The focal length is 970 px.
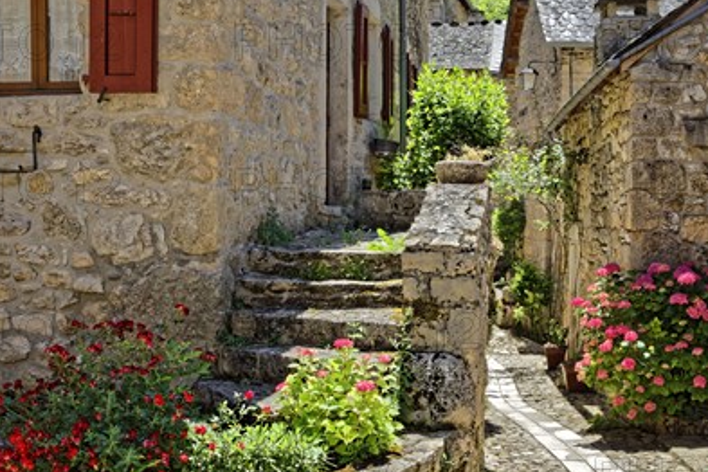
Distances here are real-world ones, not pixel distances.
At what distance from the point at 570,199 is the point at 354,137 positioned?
3809 mm

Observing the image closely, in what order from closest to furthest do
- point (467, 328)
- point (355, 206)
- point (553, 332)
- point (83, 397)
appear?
point (83, 397)
point (467, 328)
point (355, 206)
point (553, 332)

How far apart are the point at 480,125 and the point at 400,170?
3.34ft

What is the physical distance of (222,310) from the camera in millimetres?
6208

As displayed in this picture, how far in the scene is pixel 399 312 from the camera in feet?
19.7

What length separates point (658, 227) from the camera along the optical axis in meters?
8.46

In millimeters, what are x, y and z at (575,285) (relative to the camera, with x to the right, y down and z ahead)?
(2781, 623, 11982)

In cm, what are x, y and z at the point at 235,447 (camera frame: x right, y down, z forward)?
(-53, 95, 439)

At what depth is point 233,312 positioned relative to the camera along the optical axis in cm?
627

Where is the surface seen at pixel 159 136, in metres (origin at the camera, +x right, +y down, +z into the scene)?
(-1.21, -0.62, 6.09)

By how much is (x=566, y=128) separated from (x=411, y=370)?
8.26 m

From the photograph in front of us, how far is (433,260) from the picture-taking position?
534 cm

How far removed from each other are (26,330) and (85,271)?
1.82ft

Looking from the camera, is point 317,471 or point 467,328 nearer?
point 317,471

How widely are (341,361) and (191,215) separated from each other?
5.32 ft

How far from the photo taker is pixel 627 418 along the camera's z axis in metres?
8.06

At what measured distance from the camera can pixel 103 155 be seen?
243 inches

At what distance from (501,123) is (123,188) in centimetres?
566

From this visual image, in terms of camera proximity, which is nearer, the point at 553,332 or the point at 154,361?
the point at 154,361

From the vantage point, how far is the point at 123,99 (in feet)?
20.1

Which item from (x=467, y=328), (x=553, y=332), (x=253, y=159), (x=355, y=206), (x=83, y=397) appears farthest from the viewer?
(x=553, y=332)

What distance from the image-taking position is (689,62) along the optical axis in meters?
8.22

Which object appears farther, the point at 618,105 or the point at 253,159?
the point at 618,105
